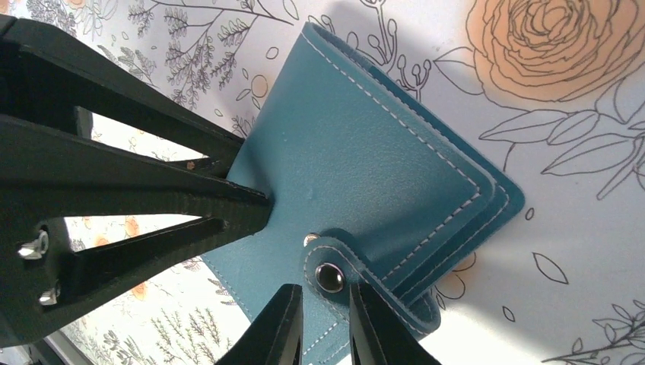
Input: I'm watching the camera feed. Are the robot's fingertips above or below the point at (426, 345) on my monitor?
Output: above
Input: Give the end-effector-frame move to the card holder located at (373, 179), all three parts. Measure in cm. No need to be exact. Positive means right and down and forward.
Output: +1, -3, +1
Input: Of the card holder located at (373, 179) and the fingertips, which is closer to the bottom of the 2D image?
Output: the fingertips
